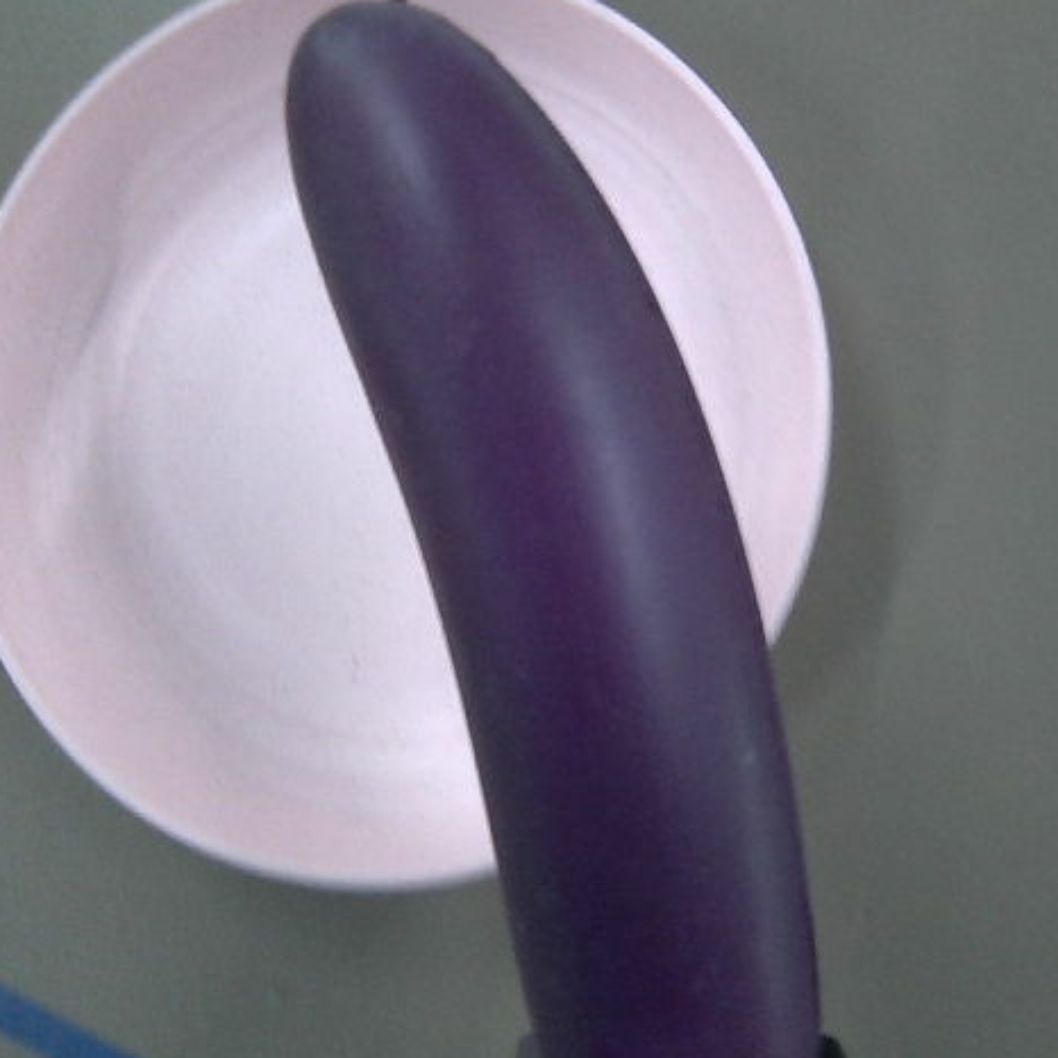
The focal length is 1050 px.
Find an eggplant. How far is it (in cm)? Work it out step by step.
Position in the image: (507, 337)
Edges: (430, 575), (727, 492)
Size in pixels = √((727 - 430)² + (575 - 492)²) = 308 px
Real size ≈ 3.4 cm
Distance from the camera = focal length × real size / size in pixels = 1050 × 3.4 / 308 = 11.6 cm
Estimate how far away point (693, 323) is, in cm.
24.9
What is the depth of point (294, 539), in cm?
25.7
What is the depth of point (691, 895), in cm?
10.9
